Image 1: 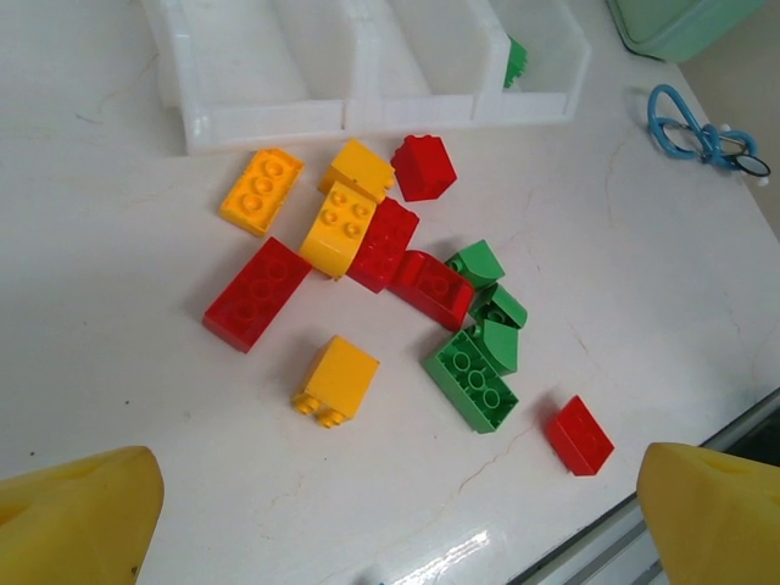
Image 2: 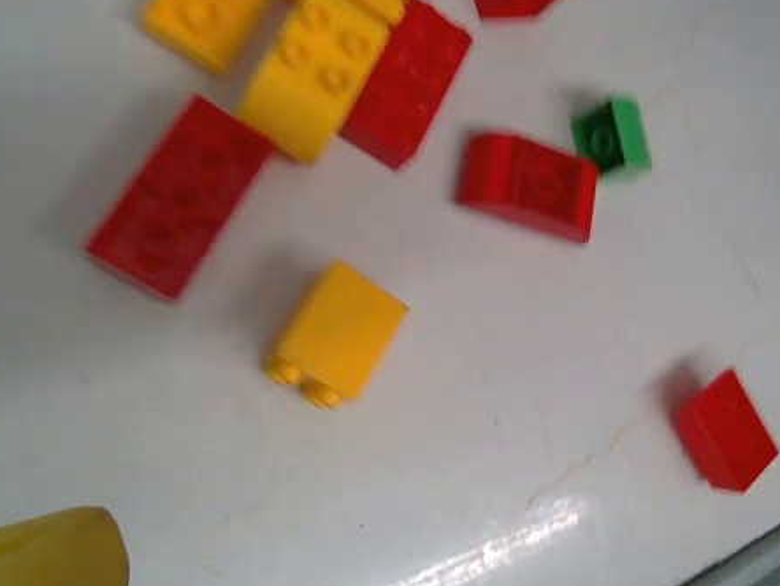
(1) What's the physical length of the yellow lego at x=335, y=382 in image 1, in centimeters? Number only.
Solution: 4.9
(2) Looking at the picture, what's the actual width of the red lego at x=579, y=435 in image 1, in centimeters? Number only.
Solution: 5.0
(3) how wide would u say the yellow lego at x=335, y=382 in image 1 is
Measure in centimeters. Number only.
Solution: 3.4
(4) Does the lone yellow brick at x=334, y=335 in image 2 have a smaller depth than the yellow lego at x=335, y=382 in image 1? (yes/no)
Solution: Yes.
